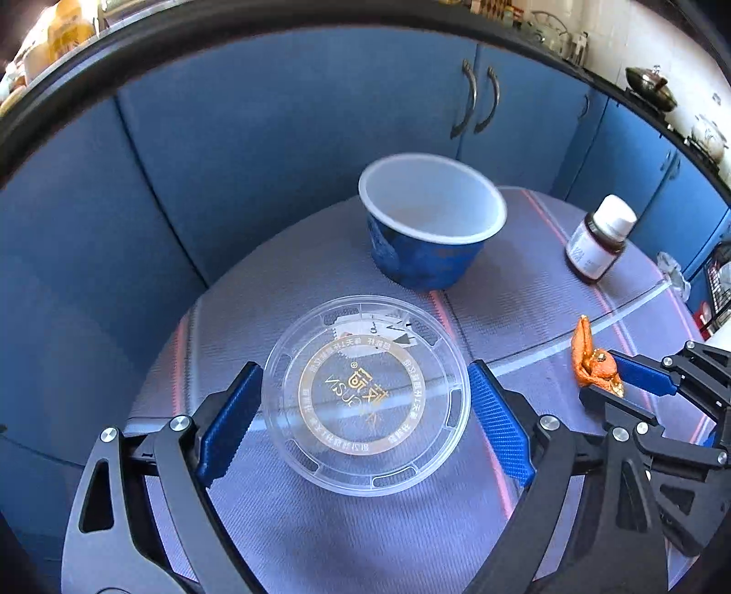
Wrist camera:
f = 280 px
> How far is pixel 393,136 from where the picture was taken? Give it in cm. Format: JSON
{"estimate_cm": 25.7}
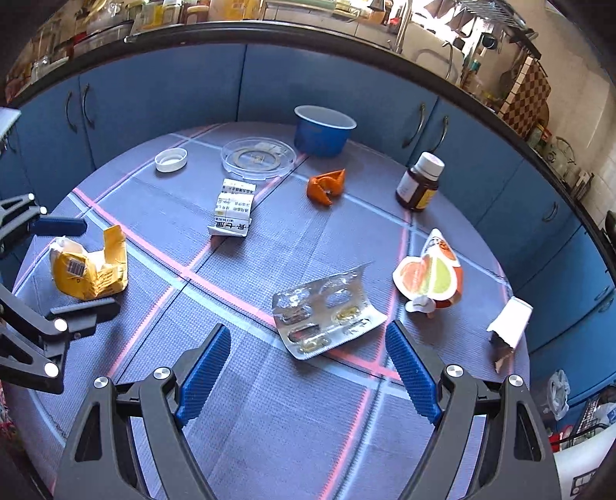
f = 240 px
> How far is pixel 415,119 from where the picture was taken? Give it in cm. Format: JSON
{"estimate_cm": 37.8}
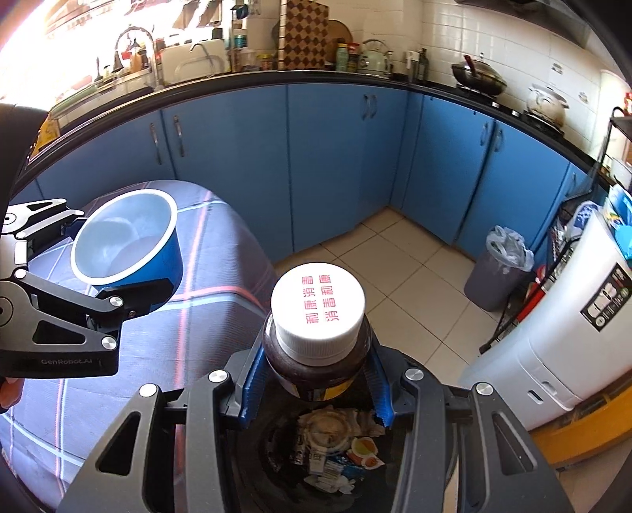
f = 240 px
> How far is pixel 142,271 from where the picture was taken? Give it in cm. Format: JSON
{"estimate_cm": 10.8}
